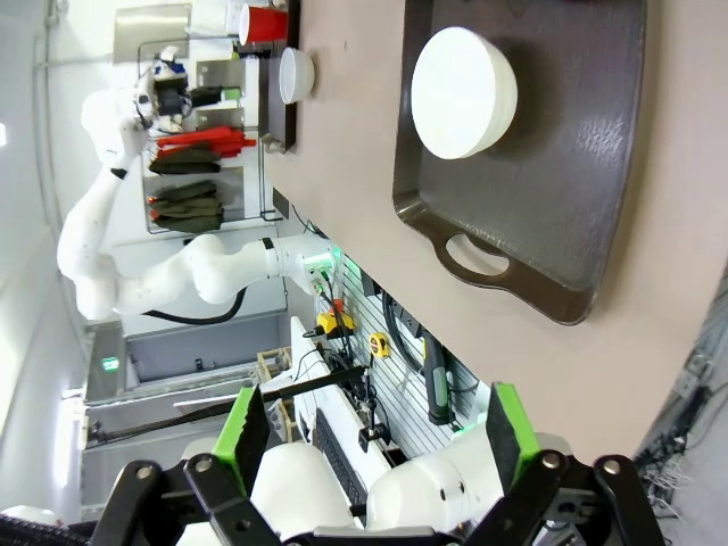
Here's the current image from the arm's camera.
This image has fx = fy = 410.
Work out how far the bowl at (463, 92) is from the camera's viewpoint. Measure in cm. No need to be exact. 30 cm
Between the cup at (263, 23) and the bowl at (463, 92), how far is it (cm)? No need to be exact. 67 cm
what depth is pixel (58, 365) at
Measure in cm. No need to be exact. 272 cm
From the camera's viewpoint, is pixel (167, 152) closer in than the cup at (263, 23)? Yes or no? no
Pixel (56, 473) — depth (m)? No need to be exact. 2.13 m
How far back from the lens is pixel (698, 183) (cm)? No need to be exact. 19 cm
